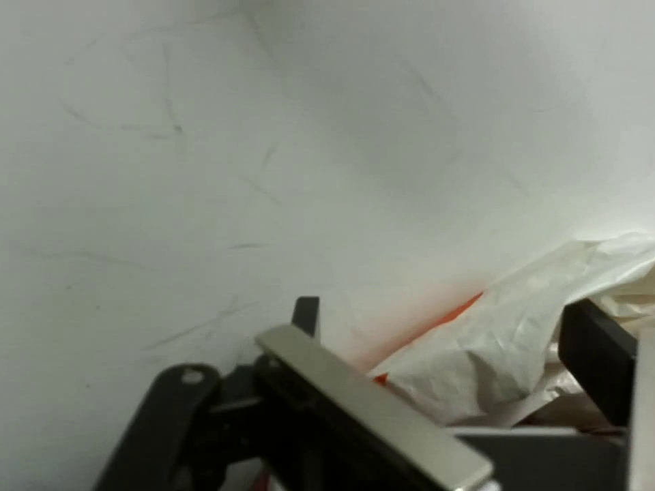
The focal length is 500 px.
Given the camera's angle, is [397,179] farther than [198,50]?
Yes

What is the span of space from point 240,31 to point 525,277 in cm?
12.8

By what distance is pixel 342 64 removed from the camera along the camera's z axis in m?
0.148

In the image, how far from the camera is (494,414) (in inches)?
6.58

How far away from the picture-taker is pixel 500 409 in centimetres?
16.7

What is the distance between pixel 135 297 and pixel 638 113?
7.31 inches

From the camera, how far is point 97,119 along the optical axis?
0.456 feet

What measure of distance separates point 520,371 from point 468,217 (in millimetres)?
56

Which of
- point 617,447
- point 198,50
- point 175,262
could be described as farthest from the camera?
point 175,262

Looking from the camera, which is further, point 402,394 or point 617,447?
point 402,394

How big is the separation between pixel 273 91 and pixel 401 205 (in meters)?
0.057

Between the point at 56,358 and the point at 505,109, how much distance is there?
0.167 metres

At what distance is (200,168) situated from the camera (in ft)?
0.494

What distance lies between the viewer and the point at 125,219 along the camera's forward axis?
0.152 meters

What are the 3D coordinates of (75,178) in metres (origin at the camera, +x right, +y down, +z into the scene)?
(-0.070, -0.019, 0.144)

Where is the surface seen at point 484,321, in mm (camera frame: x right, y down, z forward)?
(54, 26, 171)

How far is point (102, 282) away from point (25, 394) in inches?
1.86

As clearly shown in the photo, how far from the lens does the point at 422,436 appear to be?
83 millimetres

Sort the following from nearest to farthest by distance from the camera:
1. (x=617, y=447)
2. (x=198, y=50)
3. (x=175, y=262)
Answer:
1. (x=617, y=447)
2. (x=198, y=50)
3. (x=175, y=262)

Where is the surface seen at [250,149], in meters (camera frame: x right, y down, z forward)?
(-0.023, -0.029, 0.152)

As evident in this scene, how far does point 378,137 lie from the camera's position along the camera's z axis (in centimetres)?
15.9

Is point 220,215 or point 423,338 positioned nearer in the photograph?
point 220,215

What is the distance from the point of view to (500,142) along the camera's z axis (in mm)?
170
